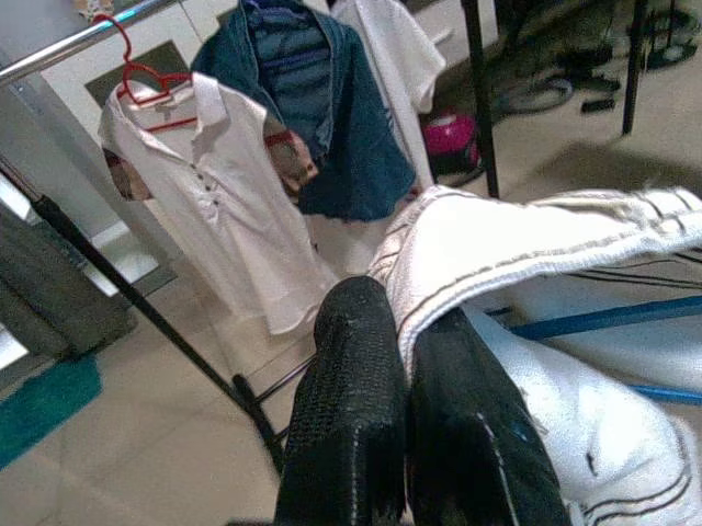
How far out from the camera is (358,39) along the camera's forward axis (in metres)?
0.708

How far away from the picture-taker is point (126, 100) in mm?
690

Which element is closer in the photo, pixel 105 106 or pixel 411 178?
pixel 105 106

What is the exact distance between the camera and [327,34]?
2.240 feet

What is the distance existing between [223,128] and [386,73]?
0.300 m

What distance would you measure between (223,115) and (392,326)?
665mm

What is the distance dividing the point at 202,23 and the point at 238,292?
2.140 feet

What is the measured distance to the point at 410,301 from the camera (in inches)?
2.96

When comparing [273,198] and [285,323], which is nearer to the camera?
[273,198]

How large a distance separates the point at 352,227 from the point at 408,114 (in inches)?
12.05

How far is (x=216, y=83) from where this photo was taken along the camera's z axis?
634mm

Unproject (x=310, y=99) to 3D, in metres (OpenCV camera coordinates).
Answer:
(-0.078, -0.295, 0.786)

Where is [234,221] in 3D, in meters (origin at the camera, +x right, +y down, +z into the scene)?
(-0.221, -0.081, 0.817)

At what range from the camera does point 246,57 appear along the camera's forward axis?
0.714 metres

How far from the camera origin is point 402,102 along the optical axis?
31.55 inches

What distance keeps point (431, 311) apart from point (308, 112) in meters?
0.793

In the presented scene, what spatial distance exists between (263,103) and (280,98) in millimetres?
75

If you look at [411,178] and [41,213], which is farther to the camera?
[411,178]

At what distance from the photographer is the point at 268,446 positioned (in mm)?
1057

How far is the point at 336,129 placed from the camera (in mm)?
809

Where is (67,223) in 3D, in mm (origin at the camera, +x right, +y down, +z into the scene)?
(-437, -67, 677)
